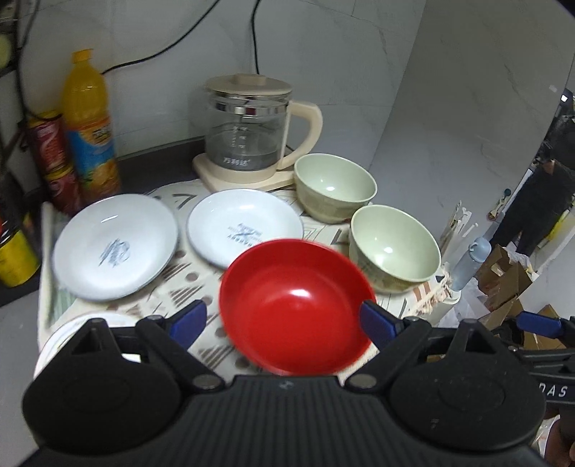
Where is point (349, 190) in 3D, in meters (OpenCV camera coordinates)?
(0.124, -0.099, 0.513)

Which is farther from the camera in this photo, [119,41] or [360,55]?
[360,55]

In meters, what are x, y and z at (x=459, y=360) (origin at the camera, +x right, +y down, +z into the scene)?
(0.050, 0.035, 0.060)

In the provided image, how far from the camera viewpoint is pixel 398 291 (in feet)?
1.172

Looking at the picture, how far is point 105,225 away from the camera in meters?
0.361

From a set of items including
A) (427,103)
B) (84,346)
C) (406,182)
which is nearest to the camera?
(84,346)

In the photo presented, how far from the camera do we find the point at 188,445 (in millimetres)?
38

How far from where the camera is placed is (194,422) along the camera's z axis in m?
0.044

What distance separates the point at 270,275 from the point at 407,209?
93.5 cm

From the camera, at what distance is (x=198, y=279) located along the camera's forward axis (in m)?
0.348

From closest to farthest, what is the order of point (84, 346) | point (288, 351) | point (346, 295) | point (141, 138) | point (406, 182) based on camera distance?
point (84, 346), point (288, 351), point (346, 295), point (141, 138), point (406, 182)

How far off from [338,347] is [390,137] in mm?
991

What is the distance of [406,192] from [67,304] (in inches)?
45.45

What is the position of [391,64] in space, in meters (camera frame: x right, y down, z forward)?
(0.377, -0.626, 0.752)

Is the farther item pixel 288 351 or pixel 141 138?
pixel 141 138

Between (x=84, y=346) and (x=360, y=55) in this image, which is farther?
(x=360, y=55)

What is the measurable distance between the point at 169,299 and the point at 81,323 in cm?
12.3

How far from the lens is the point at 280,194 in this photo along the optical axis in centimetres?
51.2

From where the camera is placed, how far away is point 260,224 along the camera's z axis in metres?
0.441

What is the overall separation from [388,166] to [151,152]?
3.071ft

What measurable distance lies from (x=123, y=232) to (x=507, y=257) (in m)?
1.567

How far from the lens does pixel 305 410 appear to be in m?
0.050

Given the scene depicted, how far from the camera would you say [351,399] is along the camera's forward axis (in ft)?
0.172
